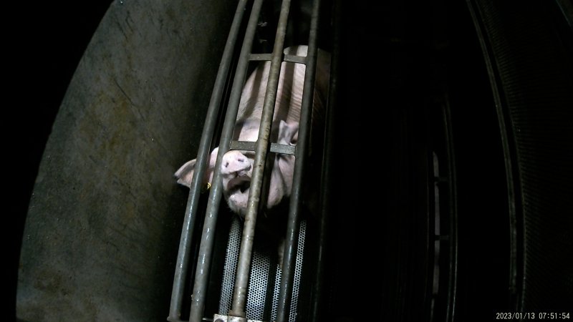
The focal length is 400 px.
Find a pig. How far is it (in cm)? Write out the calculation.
Location: (279, 131)
Edge pixels: (225, 198), (318, 51)
Apparent span = sqrt((318 - 225)^2 + (198 - 51)^2) = 174 px
Real span ≈ 75.0 cm
Depth = focal length * real span / apparent span = 400 * 75.0 / 174 = 172.4 cm
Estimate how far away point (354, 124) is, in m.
1.641
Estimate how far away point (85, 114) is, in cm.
123.9
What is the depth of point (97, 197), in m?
1.309
